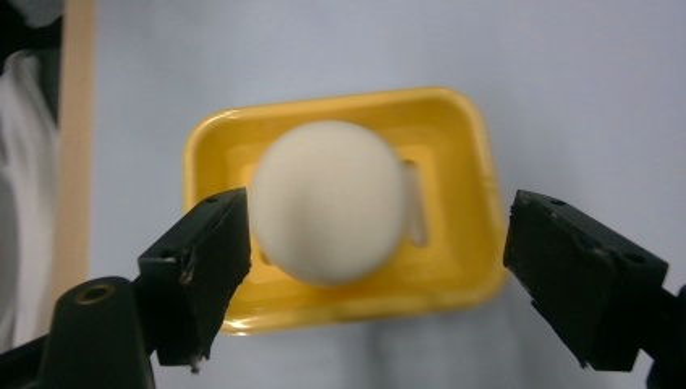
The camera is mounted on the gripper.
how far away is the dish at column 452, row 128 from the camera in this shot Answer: Roughly 15.8 cm.
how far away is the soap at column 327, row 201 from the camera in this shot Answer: Roughly 13.0 cm.
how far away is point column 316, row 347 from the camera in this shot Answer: Roughly 16.5 cm.
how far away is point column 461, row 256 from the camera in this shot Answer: Roughly 15.5 cm.
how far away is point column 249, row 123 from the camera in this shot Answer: Roughly 15.4 cm.
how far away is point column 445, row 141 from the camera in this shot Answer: Roughly 16.4 cm.
